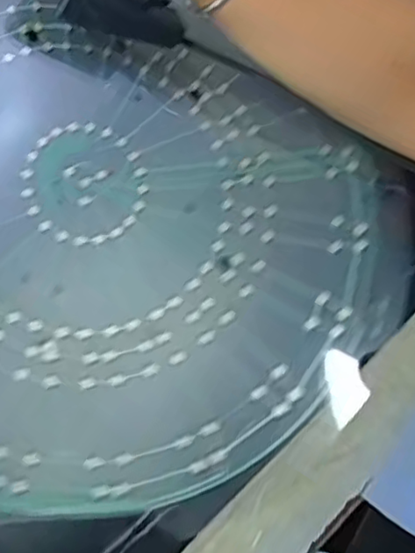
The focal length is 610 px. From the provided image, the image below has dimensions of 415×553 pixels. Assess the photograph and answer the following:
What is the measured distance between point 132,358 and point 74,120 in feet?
0.467

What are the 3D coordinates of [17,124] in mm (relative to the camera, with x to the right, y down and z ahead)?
(-109, -87, 335)

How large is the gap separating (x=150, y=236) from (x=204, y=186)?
0.155 ft

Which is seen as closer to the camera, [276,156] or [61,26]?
[61,26]

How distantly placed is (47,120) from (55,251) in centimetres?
7.8

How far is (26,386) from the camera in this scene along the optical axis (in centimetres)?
32.9

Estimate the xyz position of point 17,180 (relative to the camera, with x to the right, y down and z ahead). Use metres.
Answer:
(-0.108, -0.054, 0.336)

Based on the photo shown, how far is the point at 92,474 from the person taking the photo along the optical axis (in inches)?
13.00

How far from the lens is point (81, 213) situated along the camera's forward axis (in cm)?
35.2

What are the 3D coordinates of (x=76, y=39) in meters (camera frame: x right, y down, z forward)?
(-0.080, -0.145, 0.352)

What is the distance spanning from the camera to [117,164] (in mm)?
363

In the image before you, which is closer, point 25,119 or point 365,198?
point 25,119

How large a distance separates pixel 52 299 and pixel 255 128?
0.165 m

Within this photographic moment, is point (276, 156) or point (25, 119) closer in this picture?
point (25, 119)

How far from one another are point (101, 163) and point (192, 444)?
0.162 metres

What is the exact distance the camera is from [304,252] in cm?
36.9

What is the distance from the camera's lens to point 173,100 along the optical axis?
0.380 meters

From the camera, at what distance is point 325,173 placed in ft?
1.250

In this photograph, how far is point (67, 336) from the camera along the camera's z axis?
339 mm

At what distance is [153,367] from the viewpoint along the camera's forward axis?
345 mm

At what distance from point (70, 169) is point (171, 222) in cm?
6.8
